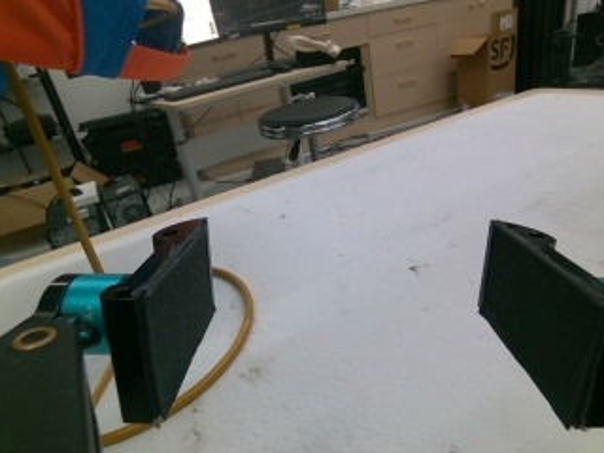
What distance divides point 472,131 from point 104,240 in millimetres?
467

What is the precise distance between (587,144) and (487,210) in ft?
0.610

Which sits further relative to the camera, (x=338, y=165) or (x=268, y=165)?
(x=268, y=165)

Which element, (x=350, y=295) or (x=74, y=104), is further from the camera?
(x=74, y=104)

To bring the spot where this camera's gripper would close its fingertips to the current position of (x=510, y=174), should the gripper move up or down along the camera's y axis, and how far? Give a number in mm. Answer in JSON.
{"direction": "up", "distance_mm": 58}

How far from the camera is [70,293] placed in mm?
81

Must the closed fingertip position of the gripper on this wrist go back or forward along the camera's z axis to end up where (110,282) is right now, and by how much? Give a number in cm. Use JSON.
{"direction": "back", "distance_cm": 3.1}

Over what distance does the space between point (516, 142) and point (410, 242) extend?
0.250 meters

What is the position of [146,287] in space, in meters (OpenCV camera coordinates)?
(-0.028, 0.011, 0.073)

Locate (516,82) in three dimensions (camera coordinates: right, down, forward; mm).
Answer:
(1452, -978, 2736)

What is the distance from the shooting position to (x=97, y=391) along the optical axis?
0.230 metres

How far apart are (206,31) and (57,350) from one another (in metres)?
1.873

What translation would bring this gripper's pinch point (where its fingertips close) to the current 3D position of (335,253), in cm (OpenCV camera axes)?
(1.5, 1.4, 20.8)

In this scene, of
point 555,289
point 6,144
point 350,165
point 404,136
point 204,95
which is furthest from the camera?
point 6,144

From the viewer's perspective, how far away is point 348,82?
275.2cm

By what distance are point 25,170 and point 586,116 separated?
3.259 m

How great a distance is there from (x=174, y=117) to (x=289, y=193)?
1.485 metres

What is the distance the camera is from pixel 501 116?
0.576 meters

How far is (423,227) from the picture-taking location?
0.332 meters

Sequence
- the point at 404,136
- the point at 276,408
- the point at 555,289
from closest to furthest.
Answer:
the point at 555,289
the point at 276,408
the point at 404,136

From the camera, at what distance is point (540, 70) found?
2578 mm

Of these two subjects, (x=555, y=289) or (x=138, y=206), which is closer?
(x=555, y=289)

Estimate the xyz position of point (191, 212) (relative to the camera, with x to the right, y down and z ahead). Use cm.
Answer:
(-12.3, -1.6, 45.9)

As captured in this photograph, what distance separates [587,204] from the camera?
31.6 cm

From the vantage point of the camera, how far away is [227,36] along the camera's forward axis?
1809mm

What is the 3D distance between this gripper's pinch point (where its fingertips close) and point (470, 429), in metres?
0.114

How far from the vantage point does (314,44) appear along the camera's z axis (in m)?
1.627
